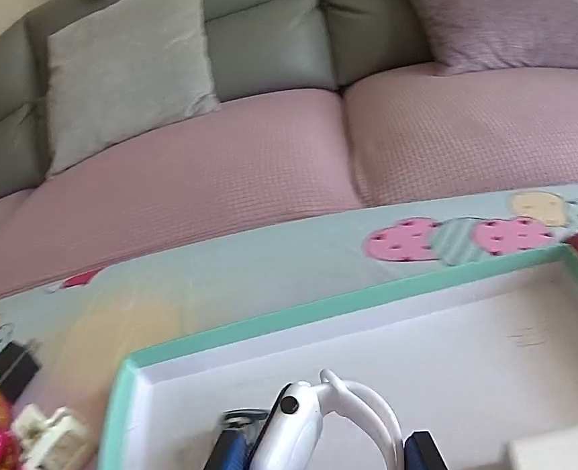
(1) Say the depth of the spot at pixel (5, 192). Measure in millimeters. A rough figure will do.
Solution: 988 mm
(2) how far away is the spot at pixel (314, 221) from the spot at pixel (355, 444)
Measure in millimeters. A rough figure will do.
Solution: 218 mm
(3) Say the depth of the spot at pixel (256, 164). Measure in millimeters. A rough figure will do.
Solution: 519 mm
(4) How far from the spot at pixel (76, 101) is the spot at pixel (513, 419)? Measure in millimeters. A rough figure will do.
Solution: 916 mm
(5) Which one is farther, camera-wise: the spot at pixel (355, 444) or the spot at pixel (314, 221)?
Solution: the spot at pixel (314, 221)
